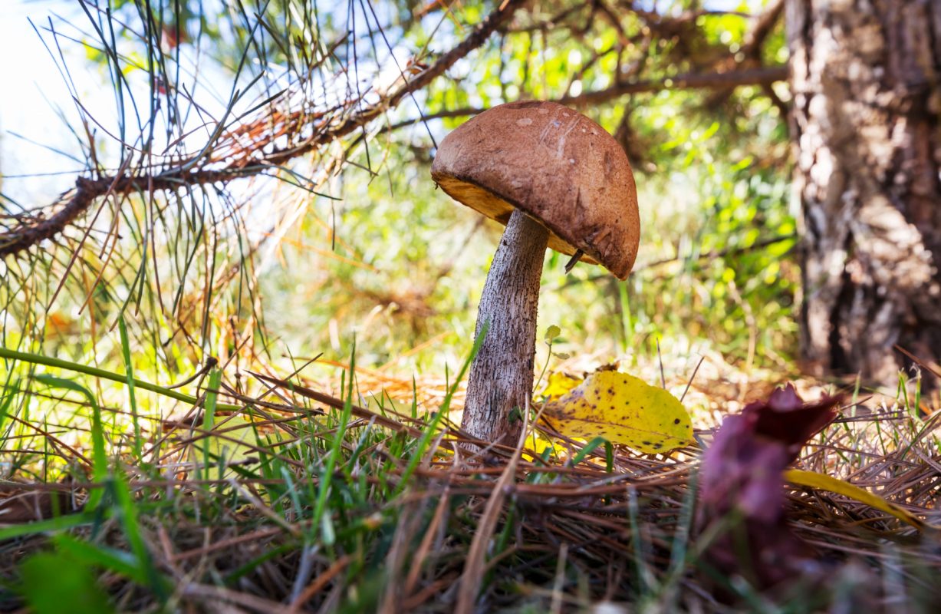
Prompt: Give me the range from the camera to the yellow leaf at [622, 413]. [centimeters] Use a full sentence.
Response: In camera coordinates, the yellow leaf at [622, 413] has a depth of 28.3 cm.

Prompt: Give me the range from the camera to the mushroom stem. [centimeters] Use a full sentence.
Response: In camera coordinates, the mushroom stem has a depth of 30.5 cm.

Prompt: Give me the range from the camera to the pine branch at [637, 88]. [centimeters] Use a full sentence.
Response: In camera coordinates, the pine branch at [637, 88] has a depth of 59.7 cm.

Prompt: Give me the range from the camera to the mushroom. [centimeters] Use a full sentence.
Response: In camera coordinates, the mushroom has a depth of 25.9 cm.

